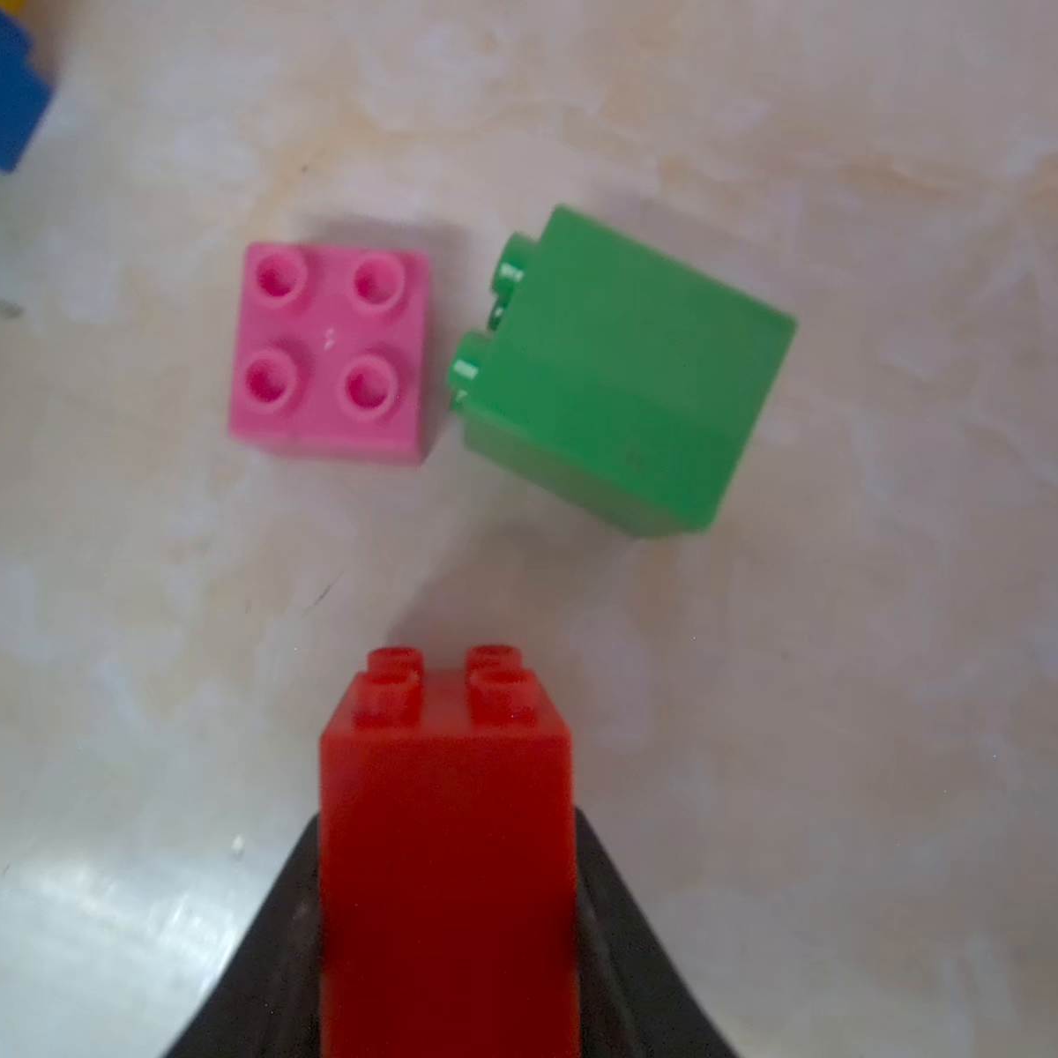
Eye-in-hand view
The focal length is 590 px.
**Question:** In this photo, which edge of the pink brick at column 326, row 387 faces toward the green brick at column 614, row 383: left or right?
**Answer:** Right.

**Question:** Were the wrist camera rolled upside down about its lens axis, would the green brick at column 614, row 383 show up to the right or left of the pink brick at column 326, row 387?
**Answer:** Left.

